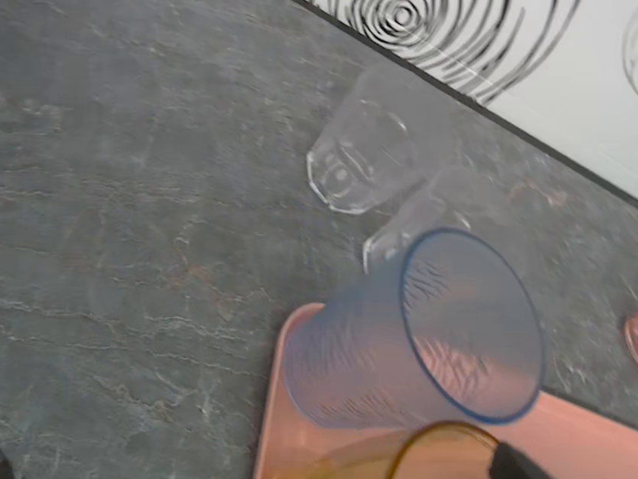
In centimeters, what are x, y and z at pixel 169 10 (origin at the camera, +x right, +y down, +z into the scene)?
(-12.8, -18.2, 40.4)

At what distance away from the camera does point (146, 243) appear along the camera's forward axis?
329mm

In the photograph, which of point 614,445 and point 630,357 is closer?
point 614,445

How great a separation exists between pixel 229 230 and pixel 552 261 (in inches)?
13.15

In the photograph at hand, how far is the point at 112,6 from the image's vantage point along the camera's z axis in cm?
37.6

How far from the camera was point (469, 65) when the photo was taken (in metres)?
0.575

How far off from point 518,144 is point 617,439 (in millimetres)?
270

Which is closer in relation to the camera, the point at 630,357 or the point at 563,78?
the point at 630,357

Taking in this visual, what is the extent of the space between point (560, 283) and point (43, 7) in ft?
1.671

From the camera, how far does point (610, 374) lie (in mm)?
514

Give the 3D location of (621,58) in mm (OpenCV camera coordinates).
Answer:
(304, -175, 548)

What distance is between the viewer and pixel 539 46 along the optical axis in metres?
0.551

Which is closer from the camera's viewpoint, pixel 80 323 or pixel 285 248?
pixel 80 323

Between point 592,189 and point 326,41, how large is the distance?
346 mm

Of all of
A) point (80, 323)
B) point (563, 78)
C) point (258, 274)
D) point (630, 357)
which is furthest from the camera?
point (563, 78)

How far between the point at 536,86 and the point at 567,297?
0.219 metres

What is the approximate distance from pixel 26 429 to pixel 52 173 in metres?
0.142

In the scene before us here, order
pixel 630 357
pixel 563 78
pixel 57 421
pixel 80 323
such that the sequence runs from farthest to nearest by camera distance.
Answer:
pixel 563 78, pixel 630 357, pixel 80 323, pixel 57 421

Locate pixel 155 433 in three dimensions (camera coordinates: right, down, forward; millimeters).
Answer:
(-96, 102, 296)

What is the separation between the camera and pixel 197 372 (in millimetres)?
320

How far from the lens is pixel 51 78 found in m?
0.331

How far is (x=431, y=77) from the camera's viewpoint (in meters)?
0.582

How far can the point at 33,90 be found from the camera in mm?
321
